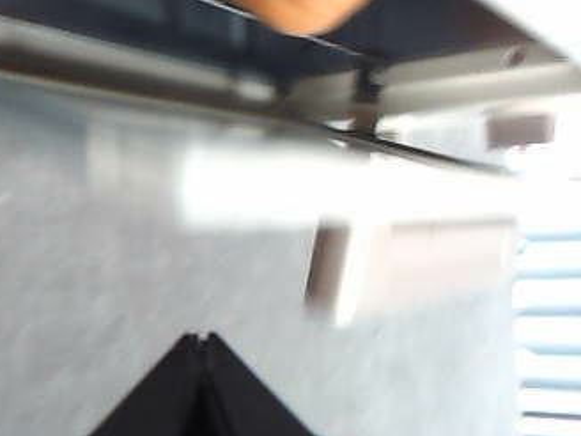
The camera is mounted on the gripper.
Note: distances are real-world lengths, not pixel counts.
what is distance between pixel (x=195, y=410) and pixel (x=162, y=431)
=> 1.3 cm
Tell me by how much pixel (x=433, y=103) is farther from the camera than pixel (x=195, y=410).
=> 26.3 cm
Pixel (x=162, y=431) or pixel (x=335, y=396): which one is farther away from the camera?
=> pixel (x=335, y=396)
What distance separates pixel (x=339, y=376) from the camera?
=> 55.6 cm
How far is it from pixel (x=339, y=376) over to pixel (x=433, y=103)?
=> 24.6 cm
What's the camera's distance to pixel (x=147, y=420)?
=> 9.8 cm
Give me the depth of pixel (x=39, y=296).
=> 32.7 cm
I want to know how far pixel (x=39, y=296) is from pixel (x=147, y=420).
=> 24.5 cm
